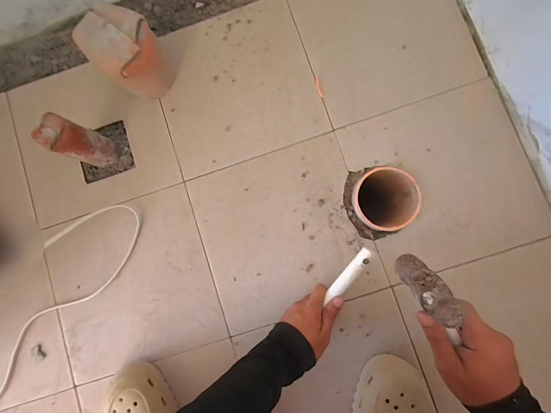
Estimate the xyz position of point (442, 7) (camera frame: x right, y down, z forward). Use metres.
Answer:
(0.309, -0.369, 0.516)

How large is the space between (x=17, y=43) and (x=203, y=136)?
1.415 feet

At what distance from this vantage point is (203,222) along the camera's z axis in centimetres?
51.2

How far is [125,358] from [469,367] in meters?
0.527

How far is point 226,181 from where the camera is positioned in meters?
0.514

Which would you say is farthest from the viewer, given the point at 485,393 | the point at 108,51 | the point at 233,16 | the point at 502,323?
the point at 233,16

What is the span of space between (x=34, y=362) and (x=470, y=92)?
935 mm

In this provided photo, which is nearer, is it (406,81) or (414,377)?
(414,377)

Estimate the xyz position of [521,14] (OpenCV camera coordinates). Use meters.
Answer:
(0.369, -0.288, 0.421)

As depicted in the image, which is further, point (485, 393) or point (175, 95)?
point (175, 95)

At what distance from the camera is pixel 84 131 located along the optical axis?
1.463 ft

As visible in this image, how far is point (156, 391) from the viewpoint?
0.450 m

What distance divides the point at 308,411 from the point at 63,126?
0.618 metres

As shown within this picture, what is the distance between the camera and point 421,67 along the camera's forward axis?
513 mm

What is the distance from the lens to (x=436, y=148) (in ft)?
1.644

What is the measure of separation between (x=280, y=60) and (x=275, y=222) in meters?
0.312

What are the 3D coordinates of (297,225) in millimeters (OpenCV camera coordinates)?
(39, 35, 501)

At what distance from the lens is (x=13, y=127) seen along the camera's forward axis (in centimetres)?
53.5

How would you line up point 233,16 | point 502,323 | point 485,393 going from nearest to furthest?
point 485,393
point 502,323
point 233,16

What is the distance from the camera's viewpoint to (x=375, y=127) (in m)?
0.510

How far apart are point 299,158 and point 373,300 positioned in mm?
284

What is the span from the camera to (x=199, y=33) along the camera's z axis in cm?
53.5

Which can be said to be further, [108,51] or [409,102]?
[409,102]
